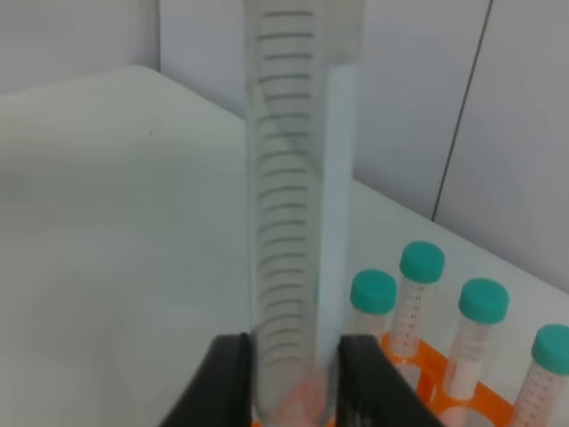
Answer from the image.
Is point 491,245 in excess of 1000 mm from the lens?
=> Nope.
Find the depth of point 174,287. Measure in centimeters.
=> It's roughly 49.1 cm from the lens.
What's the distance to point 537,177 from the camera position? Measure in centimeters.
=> About 51.8 cm.
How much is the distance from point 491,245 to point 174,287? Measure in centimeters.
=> It comes to 26.2 cm.
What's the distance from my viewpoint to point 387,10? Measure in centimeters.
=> Estimated at 56.7 cm.
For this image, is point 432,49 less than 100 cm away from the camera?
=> Yep.
